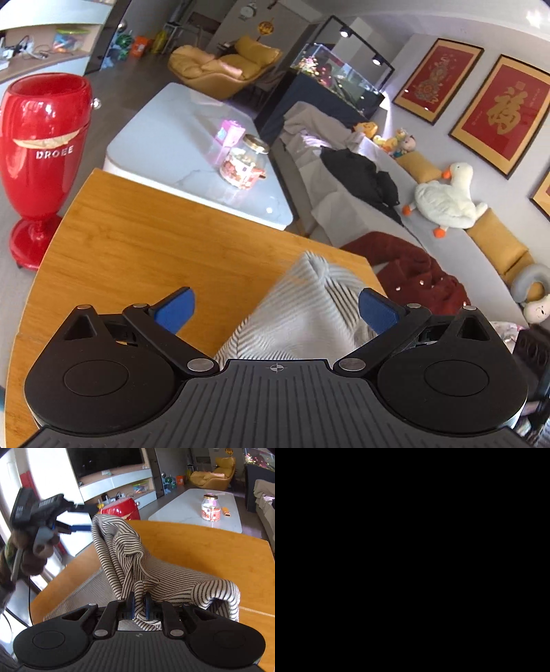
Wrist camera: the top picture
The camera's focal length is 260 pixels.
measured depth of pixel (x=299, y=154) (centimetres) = 185
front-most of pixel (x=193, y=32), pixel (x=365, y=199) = pixel (x=365, y=199)
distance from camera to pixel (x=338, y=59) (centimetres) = 209
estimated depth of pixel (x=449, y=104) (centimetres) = 168
